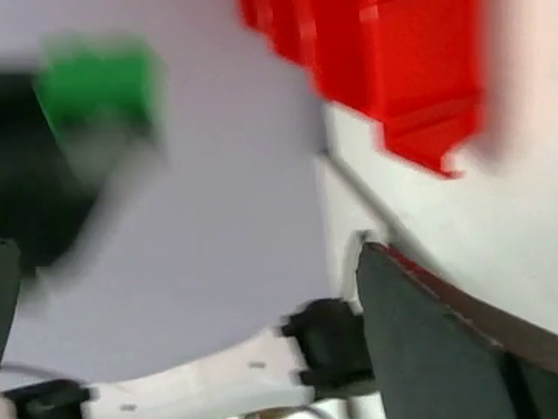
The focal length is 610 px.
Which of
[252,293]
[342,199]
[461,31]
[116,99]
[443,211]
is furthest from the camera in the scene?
[252,293]

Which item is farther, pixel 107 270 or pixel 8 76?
pixel 107 270

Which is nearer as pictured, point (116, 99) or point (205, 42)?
point (116, 99)

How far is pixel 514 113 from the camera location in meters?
0.393

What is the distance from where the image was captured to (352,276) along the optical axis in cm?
85.3

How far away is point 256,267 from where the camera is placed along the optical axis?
0.902 m

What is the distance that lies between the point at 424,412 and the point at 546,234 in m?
0.329

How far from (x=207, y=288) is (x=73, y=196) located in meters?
0.725

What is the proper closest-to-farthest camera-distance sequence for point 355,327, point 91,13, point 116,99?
1. point 116,99
2. point 355,327
3. point 91,13

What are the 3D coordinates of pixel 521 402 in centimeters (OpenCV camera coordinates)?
(2.8, 2.3, 7.5)

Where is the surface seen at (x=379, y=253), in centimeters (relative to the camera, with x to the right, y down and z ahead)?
(2.2, 0.9, 13.6)

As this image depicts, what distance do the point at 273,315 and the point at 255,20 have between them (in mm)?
464

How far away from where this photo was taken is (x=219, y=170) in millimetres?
802

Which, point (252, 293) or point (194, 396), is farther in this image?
point (252, 293)

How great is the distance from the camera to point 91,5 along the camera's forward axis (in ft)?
2.121

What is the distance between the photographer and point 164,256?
841 mm

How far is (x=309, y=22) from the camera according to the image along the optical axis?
464mm

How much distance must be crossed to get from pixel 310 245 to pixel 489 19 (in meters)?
0.561

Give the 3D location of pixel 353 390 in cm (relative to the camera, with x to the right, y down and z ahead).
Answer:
(6.6, 16.3, 56.7)

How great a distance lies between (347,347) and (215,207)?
330 mm

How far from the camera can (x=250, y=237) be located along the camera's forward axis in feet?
2.862

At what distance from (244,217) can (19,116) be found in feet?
2.195

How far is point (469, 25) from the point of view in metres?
0.390
